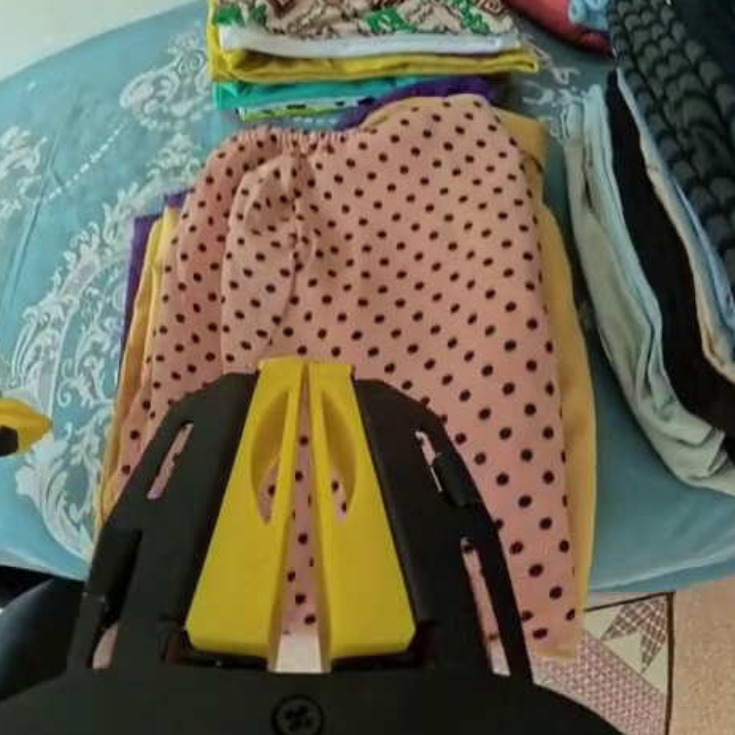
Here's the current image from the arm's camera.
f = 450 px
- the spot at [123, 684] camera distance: 4.2 cm
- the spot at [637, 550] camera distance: 27.5 cm
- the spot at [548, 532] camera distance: 19.9 cm
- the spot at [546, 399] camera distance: 22.7 cm
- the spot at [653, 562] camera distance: 28.0 cm
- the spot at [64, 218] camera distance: 44.8 cm
